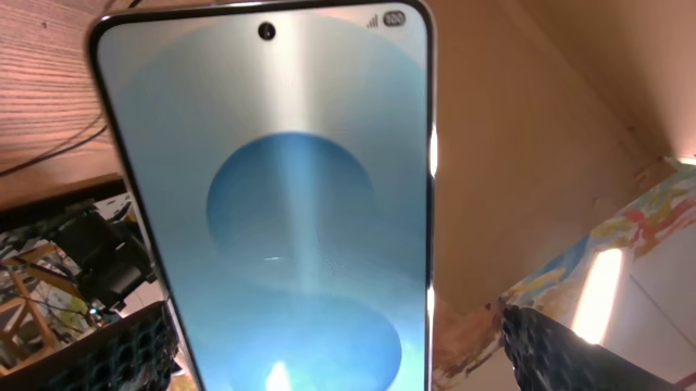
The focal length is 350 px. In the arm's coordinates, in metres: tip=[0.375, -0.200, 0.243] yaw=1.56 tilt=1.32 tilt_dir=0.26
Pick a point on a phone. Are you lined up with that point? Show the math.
Phone: at (266, 96)
Going straight down, the gripper lands at: (287, 266)
Error right in the picture ≈ 0.029 m (measured parallel to the ground, though from here the point appears left of the landing spot)
Error up in the picture ≈ 0.013 m
Picture right, in the arm's axes = (cos(yaw), sin(yaw)) = (cos(1.56), sin(1.56)) = (0.011, 1.000)
Picture up, in the arm's axes = (-sin(yaw), cos(yaw)) = (-1.000, 0.011)
Move = error right × picture right + error up × picture up = 0.029 × (0.011, 1.000) + 0.013 × (-1.000, 0.011) = (-0.013, 0.029) m
Target = tip + move = (0.375, -0.200) + (-0.013, 0.029) = (0.362, -0.171) m
Distance to move = √((-0.013)² + 0.029²) = 0.032 m
Lined up (within 0.02 m)? 0.032 ≥ 0.02, so no
